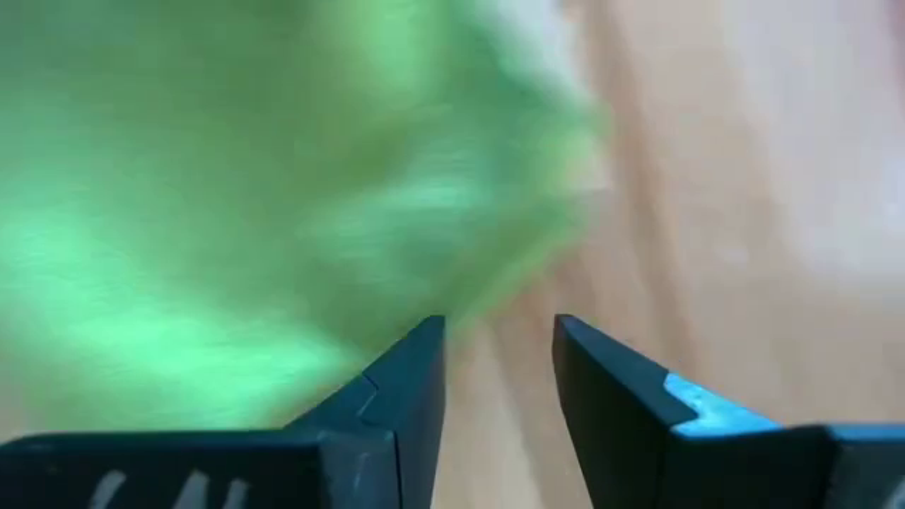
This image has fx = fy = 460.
To aim the arm at the green towel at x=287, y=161, jog it 5.7 cm left and 3.6 cm up.
The forward offset of the green towel from the gripper's fingertips along the tool axis is 2.8 cm.
